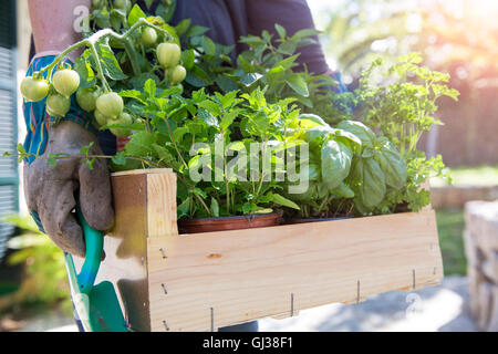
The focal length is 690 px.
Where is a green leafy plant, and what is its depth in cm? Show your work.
Location: (405, 121)
Opposite edges: (400, 58), (415, 210)
Apparent size = sqrt((415 - 400)^2 + (210 - 58)^2) = 153 px
Real size: about 26.4 cm
Distance from the camera = focal length * real size / apparent size = 690 * 26.4 / 153 = 119.1 cm
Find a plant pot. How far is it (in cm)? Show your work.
Location: (229, 222)
Opposite edges: (178, 227), (281, 218)
Apparent size = sqrt((281 - 178)^2 + (227 - 218)^2) = 103 px
Real size: about 14.1 cm
Distance from the camera = focal length * real size / apparent size = 690 * 14.1 / 103 = 94.5 cm
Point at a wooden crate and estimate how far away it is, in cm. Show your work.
Location: (253, 262)
Opposite edges: (104, 262), (439, 262)
Apparent size = 439 - 104 = 335 px
Real size: about 46.0 cm
Distance from the camera = focal length * real size / apparent size = 690 * 46.0 / 335 = 94.7 cm
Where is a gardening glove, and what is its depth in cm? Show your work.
Location: (64, 175)
Opposite edges: (40, 58), (82, 254)
Apparent size = sqrt((82 - 40)^2 + (254 - 58)^2) = 200 px
Real size: about 28.0 cm
Distance from the camera = focal length * real size / apparent size = 690 * 28.0 / 200 = 96.6 cm
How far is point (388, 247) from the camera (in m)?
1.096
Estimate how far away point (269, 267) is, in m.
0.963
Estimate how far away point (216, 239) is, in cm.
92.1
